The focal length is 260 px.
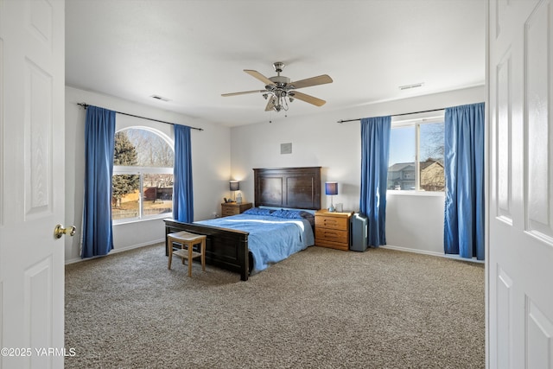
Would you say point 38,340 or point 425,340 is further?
point 425,340

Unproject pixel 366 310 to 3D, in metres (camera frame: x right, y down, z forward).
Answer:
(0.88, 1.22, 2.55)

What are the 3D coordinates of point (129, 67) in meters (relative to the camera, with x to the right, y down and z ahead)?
(-1.83, -1.45, 3.28)

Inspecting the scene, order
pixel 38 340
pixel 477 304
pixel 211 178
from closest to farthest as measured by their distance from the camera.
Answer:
pixel 38 340
pixel 477 304
pixel 211 178

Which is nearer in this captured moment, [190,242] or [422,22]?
[422,22]

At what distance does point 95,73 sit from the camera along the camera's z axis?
11.3ft

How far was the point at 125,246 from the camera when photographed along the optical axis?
473 centimetres

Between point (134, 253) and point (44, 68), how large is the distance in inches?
158

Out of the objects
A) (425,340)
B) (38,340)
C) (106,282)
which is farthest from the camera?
(106,282)

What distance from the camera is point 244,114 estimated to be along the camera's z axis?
5.58 m

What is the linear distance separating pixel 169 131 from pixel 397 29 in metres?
4.47

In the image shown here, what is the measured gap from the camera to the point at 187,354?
1.92m

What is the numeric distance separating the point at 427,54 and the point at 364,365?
311 cm

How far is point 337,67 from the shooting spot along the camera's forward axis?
3287mm

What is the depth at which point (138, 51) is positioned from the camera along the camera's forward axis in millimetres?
2863

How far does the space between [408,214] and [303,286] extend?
2574 mm

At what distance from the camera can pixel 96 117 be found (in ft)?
13.7

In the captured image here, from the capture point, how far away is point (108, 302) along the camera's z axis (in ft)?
8.95

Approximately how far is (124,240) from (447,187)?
5527mm

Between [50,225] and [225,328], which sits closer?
[50,225]

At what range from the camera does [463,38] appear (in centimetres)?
260

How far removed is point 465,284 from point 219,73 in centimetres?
401

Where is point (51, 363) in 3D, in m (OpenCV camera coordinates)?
(-1.02, 0.81, 1.19)
